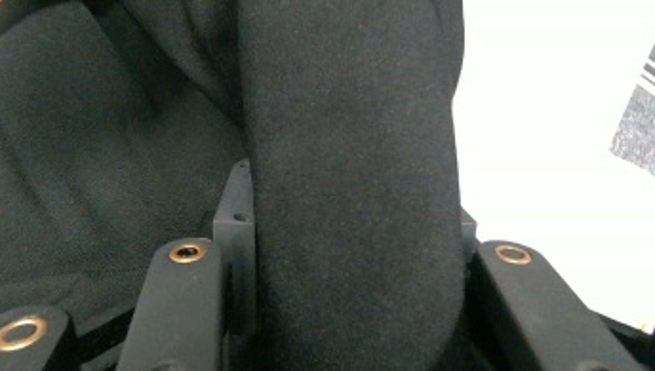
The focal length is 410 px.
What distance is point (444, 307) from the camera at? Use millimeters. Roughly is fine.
68

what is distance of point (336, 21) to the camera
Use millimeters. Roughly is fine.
81

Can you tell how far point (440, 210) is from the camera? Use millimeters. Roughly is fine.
73

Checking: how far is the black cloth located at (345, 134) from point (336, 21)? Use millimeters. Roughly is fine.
23

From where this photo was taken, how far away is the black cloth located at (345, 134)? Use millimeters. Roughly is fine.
76

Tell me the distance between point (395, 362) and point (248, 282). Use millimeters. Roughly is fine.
30

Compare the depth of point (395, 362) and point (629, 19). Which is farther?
point (629, 19)

